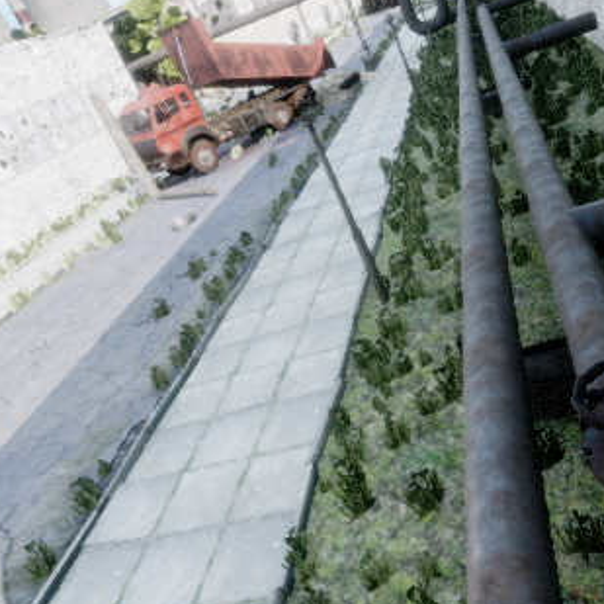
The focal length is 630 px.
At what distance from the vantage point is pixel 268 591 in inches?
258

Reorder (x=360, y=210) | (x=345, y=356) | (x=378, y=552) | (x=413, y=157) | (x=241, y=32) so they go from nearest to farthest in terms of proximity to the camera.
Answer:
(x=378, y=552), (x=345, y=356), (x=360, y=210), (x=413, y=157), (x=241, y=32)

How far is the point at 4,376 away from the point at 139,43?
3163 centimetres

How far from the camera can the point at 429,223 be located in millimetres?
12217

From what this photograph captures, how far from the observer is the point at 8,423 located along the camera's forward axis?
12.7 m

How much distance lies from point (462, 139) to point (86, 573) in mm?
9226

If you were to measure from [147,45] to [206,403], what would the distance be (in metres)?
34.6

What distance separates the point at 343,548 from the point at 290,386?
3.20m

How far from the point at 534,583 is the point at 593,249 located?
4119 millimetres

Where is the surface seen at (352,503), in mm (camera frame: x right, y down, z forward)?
(560, 1977, 6684)

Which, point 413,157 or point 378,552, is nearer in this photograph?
point 378,552

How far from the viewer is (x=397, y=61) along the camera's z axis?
32.7m

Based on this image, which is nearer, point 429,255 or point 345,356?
point 345,356

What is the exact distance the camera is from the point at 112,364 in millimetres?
12981

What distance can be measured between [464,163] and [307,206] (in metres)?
6.43

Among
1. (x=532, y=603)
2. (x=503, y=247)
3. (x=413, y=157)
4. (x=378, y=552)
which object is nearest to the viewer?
(x=532, y=603)

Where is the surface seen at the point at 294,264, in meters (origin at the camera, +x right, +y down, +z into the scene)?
(-0.11, -0.86, 13.41)

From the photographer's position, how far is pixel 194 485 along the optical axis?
8490 mm

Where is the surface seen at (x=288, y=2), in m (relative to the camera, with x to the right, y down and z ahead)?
(-0.74, -16.66, 32.96)

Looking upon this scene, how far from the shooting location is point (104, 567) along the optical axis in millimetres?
7968

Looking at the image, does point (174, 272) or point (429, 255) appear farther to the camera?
point (174, 272)

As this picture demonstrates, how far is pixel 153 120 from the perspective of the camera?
24.1 meters

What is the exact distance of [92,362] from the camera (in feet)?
44.3
